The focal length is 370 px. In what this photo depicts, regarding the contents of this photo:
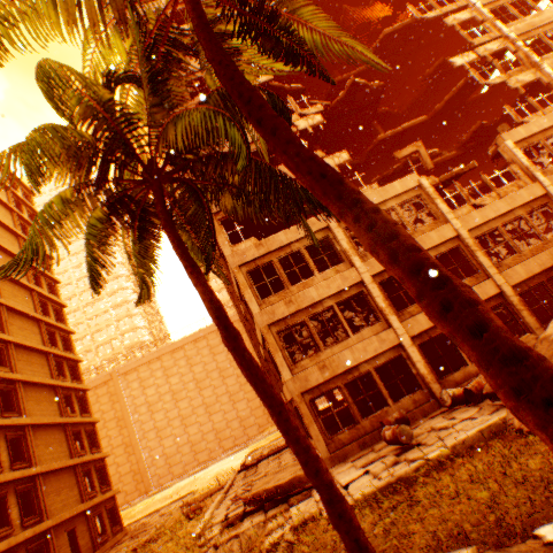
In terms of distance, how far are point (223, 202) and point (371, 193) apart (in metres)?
12.6

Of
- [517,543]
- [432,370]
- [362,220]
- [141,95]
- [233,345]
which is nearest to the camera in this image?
[362,220]

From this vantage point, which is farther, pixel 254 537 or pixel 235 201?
pixel 254 537

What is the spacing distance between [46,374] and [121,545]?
13548 mm

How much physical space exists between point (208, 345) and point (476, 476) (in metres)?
55.2

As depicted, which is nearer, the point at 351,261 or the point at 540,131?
the point at 351,261

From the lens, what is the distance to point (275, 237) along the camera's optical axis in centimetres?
1697

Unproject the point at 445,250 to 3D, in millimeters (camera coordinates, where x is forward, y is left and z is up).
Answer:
(16944, -7564, 1213)

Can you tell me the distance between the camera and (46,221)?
5.12 m

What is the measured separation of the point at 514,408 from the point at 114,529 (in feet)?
115

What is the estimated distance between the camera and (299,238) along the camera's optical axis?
1699cm

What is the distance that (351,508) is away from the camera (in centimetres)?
419

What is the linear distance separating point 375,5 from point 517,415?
3206cm

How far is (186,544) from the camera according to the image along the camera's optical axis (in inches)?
477

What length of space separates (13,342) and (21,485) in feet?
31.6

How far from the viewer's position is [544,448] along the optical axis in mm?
6924

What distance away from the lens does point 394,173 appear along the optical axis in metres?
22.6

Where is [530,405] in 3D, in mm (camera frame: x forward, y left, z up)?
(2518, -1658, -840)

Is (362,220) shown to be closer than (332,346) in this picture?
Yes

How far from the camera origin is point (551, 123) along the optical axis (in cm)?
1933

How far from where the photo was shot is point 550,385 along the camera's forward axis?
2489 millimetres

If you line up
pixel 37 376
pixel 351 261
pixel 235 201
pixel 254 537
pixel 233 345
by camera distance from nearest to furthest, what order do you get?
pixel 233 345, pixel 235 201, pixel 254 537, pixel 351 261, pixel 37 376

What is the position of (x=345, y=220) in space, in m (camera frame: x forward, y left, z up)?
(3.48, -0.64, 0.53)
